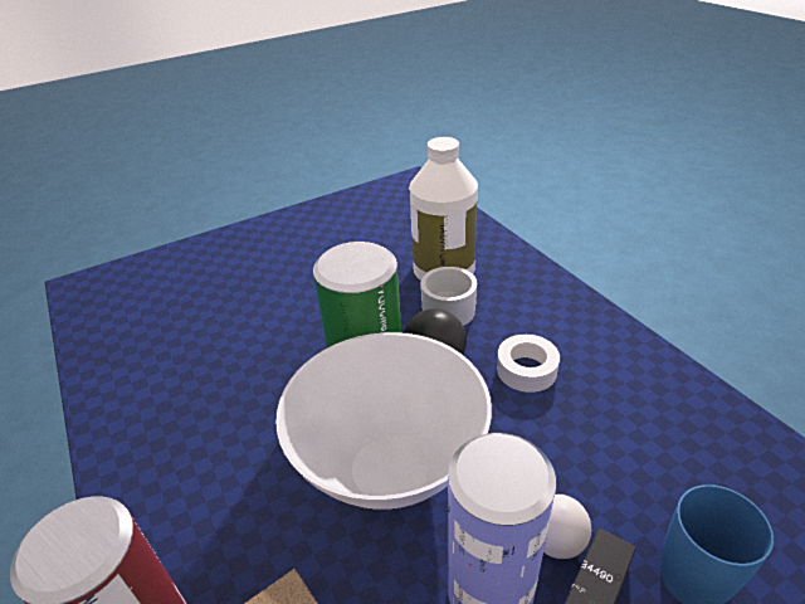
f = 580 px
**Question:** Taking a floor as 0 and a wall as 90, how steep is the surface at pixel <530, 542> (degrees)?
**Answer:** 90

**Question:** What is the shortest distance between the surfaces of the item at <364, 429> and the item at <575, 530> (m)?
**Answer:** 0.05

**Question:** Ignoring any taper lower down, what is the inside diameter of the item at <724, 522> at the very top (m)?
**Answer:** 0.05

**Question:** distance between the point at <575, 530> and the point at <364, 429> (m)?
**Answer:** 0.17

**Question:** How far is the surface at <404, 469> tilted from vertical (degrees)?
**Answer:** 90

